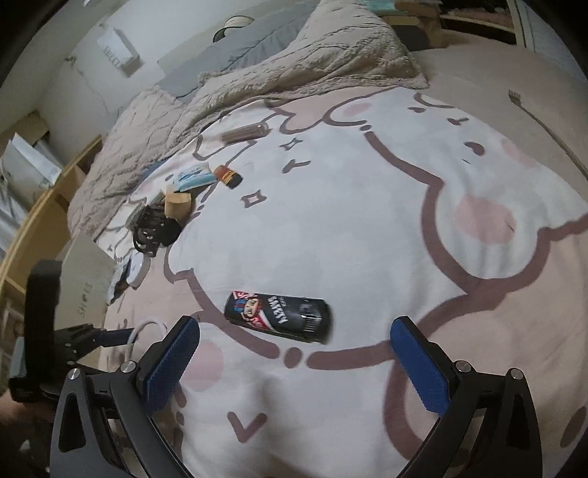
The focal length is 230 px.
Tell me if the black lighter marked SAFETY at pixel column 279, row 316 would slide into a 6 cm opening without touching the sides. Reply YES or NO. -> YES
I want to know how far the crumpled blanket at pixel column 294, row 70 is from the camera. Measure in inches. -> About 12.8 in from the camera.
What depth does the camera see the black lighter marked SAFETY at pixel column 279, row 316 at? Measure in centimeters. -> It's 13.8 cm away.
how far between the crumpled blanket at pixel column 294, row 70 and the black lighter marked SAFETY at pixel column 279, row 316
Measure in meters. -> Best guess: 0.425 m.
